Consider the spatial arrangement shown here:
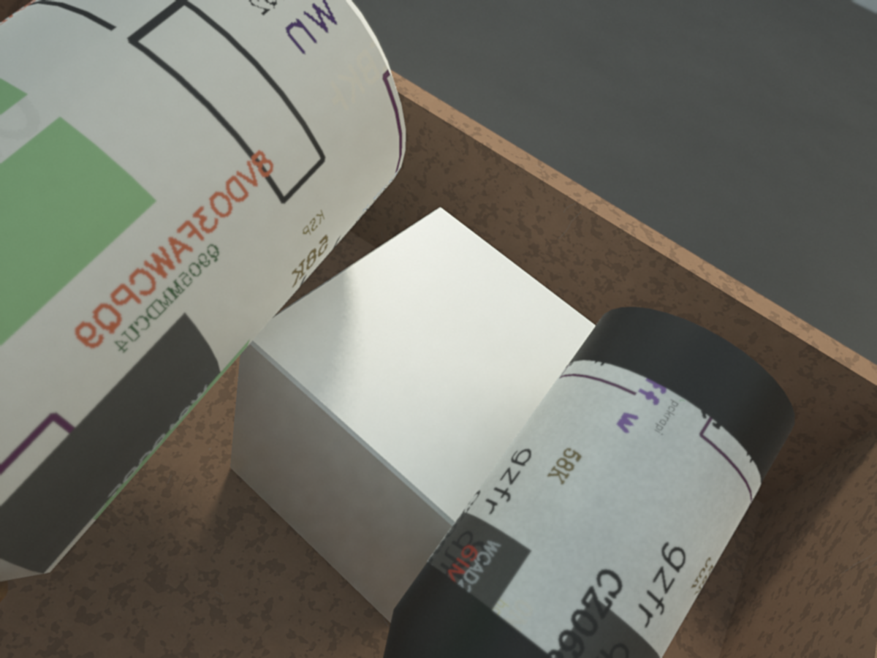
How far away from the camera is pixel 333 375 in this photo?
169 millimetres

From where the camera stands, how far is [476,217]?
0.260 meters

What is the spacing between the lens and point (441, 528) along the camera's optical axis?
157 mm

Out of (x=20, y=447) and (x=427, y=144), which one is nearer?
(x=20, y=447)

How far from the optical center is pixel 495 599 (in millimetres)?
120

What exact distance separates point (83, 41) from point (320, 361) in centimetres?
8.2

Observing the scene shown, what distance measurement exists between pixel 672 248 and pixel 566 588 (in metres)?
0.144

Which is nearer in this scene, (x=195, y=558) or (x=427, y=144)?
(x=195, y=558)

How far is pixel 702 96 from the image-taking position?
1.558 feet

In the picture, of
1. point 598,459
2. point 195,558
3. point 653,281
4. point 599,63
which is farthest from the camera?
point 599,63

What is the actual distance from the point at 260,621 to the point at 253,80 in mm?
144

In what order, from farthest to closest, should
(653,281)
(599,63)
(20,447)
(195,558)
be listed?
(599,63) → (653,281) → (195,558) → (20,447)

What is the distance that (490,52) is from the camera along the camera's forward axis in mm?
435

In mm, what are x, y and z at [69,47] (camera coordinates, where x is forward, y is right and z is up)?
(119, -62, 48)

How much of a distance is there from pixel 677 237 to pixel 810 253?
0.282 ft

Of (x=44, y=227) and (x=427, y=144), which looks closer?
(x=44, y=227)

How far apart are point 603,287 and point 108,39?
17.5 cm

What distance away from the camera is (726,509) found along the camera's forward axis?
13.0 centimetres

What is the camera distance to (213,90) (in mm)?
125

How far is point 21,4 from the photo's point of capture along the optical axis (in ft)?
0.971

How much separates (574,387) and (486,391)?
4.0cm

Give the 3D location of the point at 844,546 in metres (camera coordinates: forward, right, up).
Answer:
(0.197, 0.114, -0.061)

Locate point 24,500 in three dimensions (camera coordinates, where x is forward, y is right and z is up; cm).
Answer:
(11.0, -6.5, -2.7)
